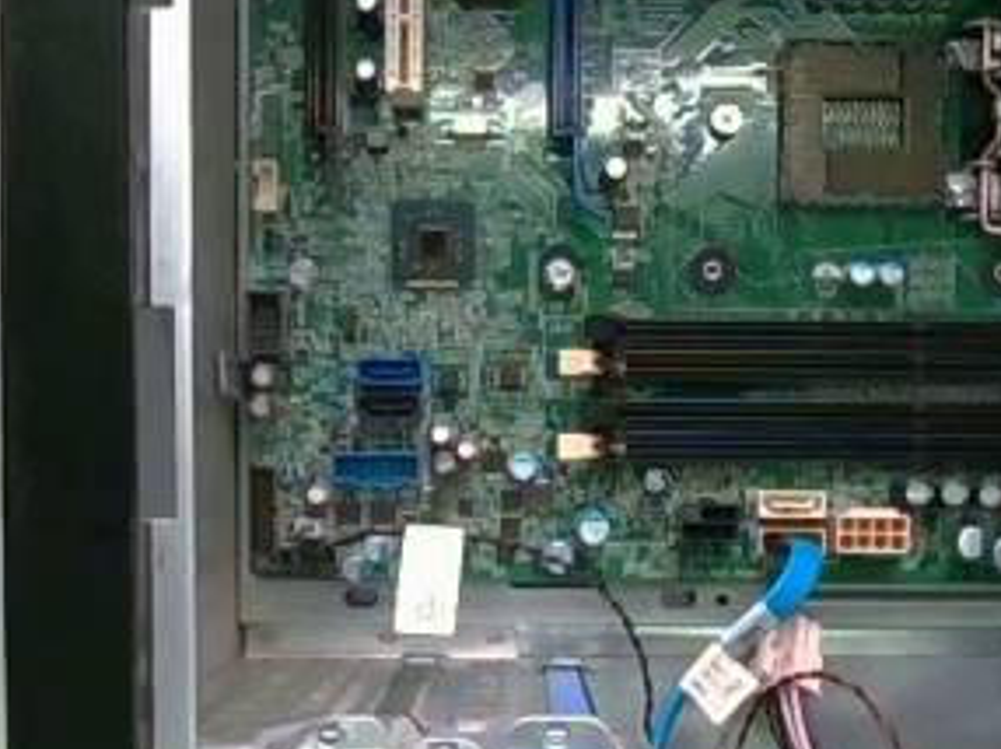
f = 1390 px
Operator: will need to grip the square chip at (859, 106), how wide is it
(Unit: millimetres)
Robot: 40
